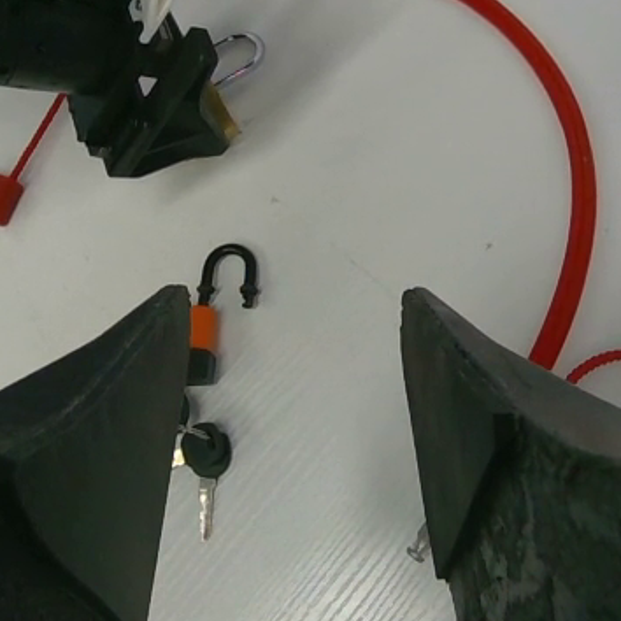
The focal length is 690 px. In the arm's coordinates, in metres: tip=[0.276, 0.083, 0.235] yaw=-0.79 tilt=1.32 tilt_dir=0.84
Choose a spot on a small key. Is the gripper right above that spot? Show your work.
Small key: pixel (207, 455)
Where the gripper would land: (396, 438)
Gap right in the image: about -0.097 m
Gap up in the image: about -0.008 m
Image right, in the arm's axes = (cos(yaw), sin(yaw)) = (cos(-0.79), sin(-0.79)) = (0.704, -0.710)
Image up, in the arm's axes = (-sin(yaw), cos(yaw)) = (0.710, 0.704)
Move = gap right * image right + gap up * image up = -0.097 * (0.704, -0.710) + (-0.008) * (0.710, 0.704) = (-0.074, 0.063) m
Goal = tip + move = (0.276, 0.083) + (-0.074, 0.063) = (0.202, 0.146) m
Length of the move = sqrt((-0.074)^2 + 0.063^2) = 0.097 m
Lined up (within 0.02 m)? 0.097 >= 0.02, so no
